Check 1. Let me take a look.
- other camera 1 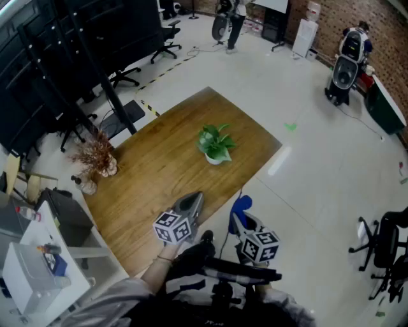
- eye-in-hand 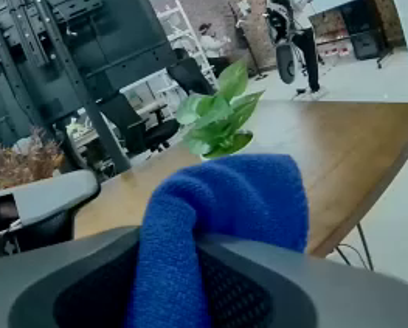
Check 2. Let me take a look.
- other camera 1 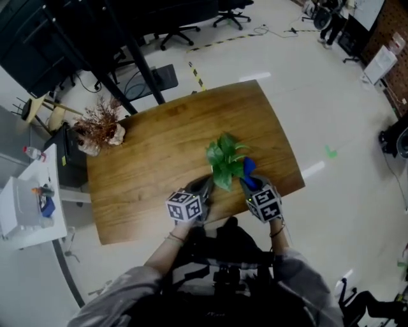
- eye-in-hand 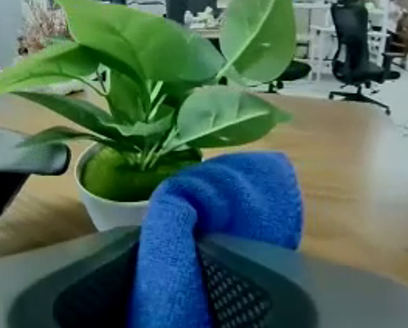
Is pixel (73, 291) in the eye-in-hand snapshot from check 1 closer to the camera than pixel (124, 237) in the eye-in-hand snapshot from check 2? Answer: Yes.
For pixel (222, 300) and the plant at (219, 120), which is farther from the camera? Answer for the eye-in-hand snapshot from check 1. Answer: The plant at (219, 120).
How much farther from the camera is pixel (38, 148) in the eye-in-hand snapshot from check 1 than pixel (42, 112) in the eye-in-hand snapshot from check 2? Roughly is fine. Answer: 3 inches.
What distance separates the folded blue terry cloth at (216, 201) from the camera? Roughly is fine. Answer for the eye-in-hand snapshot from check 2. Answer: Approx. 4 inches.
